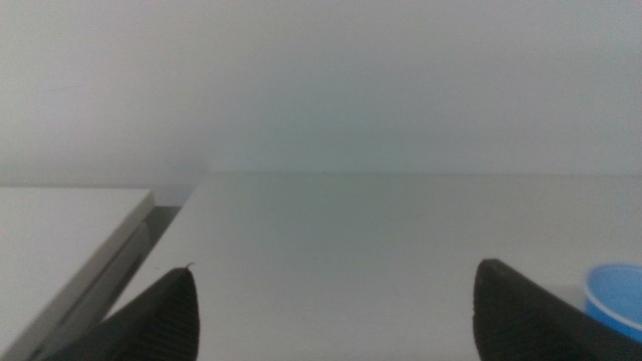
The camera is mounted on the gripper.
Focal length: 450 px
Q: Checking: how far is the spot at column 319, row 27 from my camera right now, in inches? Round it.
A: Close to 23 in.
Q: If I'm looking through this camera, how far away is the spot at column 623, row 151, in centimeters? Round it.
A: The depth is 64 cm.
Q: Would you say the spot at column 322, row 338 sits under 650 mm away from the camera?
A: yes
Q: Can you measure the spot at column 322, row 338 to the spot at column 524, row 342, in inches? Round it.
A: My estimate is 11 in.
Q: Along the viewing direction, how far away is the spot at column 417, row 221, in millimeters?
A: Looks like 527 mm.
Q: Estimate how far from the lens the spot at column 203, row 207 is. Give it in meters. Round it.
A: About 0.57 m from the camera.
